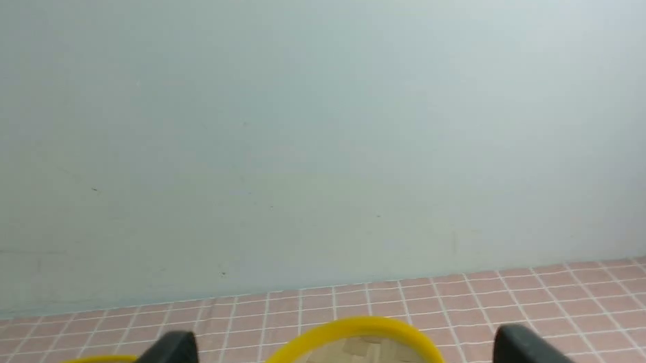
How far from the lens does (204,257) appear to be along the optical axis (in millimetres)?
892

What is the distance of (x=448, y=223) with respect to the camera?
861mm

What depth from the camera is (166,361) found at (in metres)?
0.099

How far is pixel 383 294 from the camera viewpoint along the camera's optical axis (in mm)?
853

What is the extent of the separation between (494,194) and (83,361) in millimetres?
551

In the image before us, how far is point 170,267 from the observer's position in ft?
2.949

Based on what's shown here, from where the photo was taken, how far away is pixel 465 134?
32.06 inches

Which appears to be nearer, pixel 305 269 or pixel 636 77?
pixel 636 77

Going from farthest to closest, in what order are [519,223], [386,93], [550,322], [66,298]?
[66,298], [519,223], [386,93], [550,322]

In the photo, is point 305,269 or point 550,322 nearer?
point 550,322

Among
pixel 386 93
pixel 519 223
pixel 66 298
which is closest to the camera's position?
pixel 386 93

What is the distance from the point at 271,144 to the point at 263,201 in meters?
0.083

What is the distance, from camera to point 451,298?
823mm

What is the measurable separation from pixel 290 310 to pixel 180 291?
18.2cm

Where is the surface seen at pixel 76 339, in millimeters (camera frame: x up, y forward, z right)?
(-215, 837, -334)

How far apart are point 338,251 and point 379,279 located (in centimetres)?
7.4

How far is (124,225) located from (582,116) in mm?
630

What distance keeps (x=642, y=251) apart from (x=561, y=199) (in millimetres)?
144

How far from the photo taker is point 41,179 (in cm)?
85.7

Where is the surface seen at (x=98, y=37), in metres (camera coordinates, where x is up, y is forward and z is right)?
(0.178, 0.785, -0.278)

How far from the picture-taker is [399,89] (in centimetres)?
79.6

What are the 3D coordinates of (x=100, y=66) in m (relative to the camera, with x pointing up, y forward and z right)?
(0.145, 0.798, -0.281)

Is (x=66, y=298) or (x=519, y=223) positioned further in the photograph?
(x=66, y=298)
